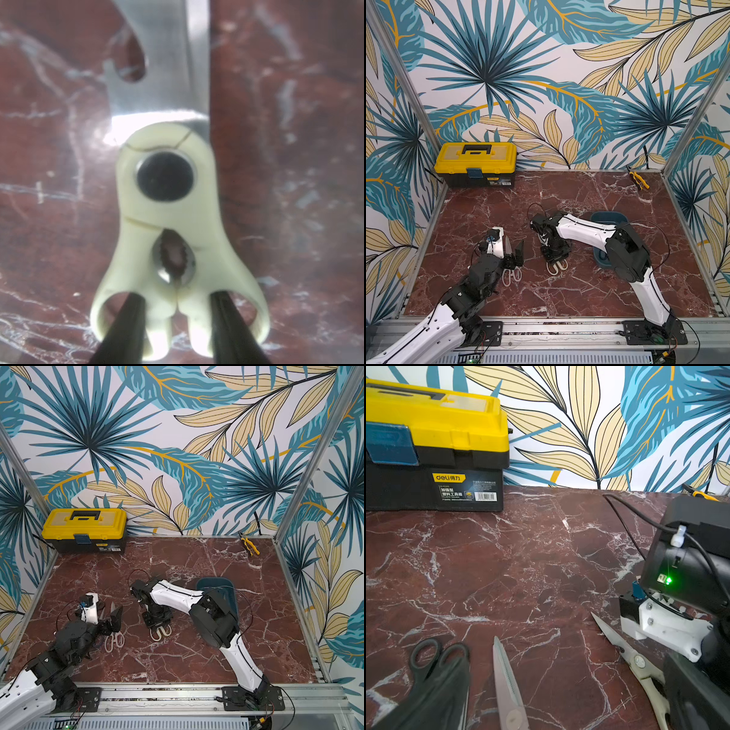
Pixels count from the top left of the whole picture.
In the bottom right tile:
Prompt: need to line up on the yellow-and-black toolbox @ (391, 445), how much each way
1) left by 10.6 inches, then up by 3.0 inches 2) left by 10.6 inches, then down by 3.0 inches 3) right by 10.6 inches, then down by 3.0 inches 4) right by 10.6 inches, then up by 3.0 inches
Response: 1

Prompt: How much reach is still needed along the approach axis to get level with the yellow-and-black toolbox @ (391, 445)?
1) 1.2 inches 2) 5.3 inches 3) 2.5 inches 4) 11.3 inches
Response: 4

